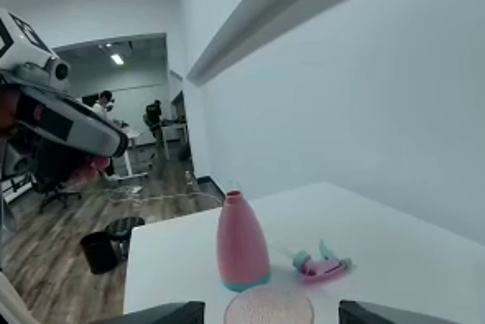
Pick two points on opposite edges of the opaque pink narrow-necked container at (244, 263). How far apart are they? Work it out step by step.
Actual size ≈ 7.1 cm
Edge pixels: (217, 240), (265, 240)
Size in the image = 265 - 217 = 48 px
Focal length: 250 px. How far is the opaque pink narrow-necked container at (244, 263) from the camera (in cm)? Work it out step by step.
Distance = focal length · actual size / size in the image = 250 · 7.1 / 48 = 37.0 cm
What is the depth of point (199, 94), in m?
3.303
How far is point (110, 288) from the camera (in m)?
1.484
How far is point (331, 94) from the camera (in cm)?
79.8
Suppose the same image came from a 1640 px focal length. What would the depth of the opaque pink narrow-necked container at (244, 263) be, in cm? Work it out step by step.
Distance = focal length · actual size / size in the image = 1640 · 7.1 / 48 = 242.6 cm
